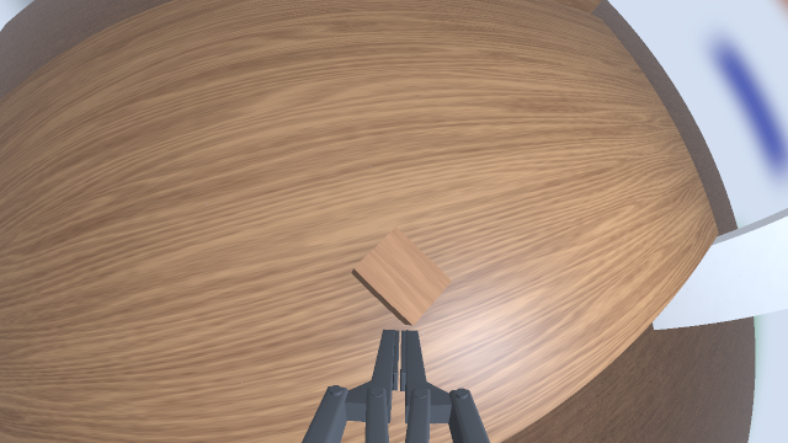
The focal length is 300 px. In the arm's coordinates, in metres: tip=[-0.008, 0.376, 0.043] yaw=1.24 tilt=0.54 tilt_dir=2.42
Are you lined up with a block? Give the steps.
Block: at (402, 277)
Spot straight below the gripper: (376, 330)
Error right in the picture ≈ 0.013 m
Error up in the picture ≈ 0.039 m
Picture right, in the arm's axes = (cos(yaw), sin(yaw)) = (cos(1.24), sin(1.24)) = (0.325, 0.946)
Picture up, in the arm's axes = (-sin(yaw), cos(yaw)) = (-0.946, 0.325)
Move = error right · picture right + error up · picture up = 0.013 · (0.325, 0.946) + 0.039 · (-0.946, 0.325) = (-0.033, 0.025) m
Target = tip + move = (-0.008, 0.376) + (-0.033, 0.025) = (-0.041, 0.401) m
Distance to move = √((-0.033)² + 0.025²) = 0.041 m
Lined up (within 0.02 m)? 0.041 ≥ 0.02, so no
